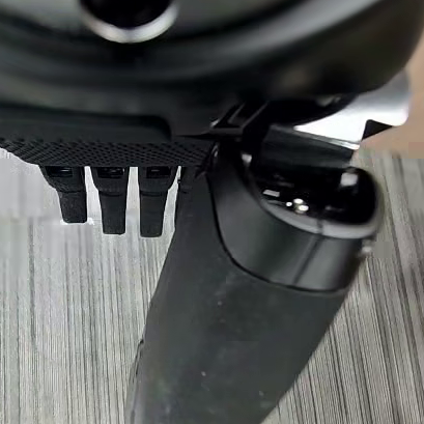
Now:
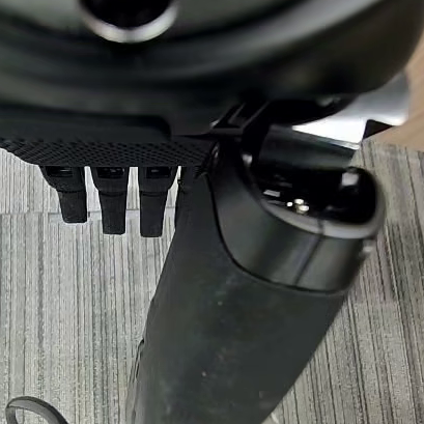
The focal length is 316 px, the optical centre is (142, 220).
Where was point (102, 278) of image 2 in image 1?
[90, 278]
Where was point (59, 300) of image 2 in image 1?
[50, 300]
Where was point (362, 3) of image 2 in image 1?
on the gripper
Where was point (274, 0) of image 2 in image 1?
on the gripper
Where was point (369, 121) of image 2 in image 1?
on the gripper
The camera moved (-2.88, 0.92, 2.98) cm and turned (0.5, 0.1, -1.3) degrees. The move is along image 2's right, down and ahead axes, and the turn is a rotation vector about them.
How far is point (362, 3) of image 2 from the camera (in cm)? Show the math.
Same point in image 1: it moves with the camera, so can't triangulate
Depth by eye ≈ 4.2 cm
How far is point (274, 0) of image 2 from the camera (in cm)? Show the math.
Same point in image 1: it moves with the camera, so can't triangulate
Depth by eye ≈ 4.2 cm
